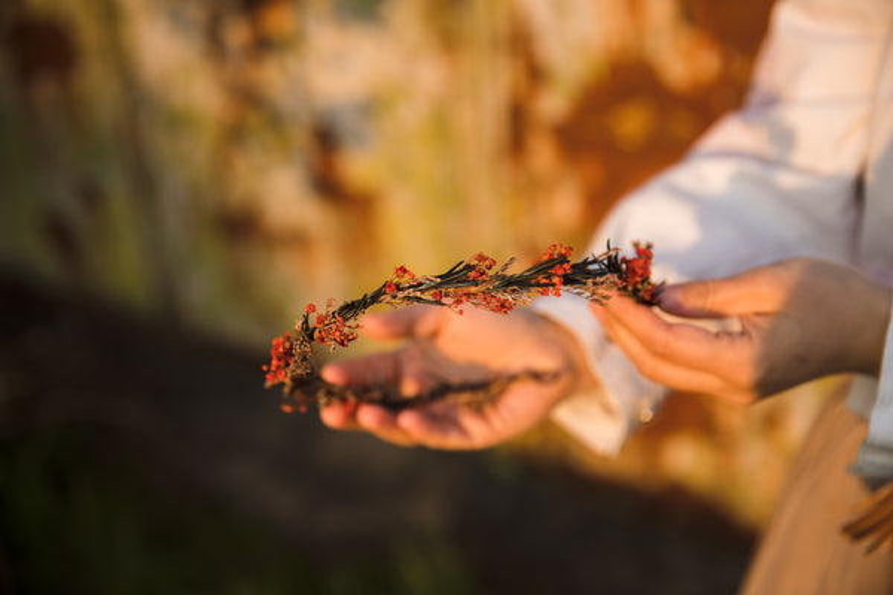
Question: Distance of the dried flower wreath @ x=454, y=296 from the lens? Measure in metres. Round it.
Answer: 0.36m

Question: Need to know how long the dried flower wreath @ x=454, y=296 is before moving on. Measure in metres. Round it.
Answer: 0.19m

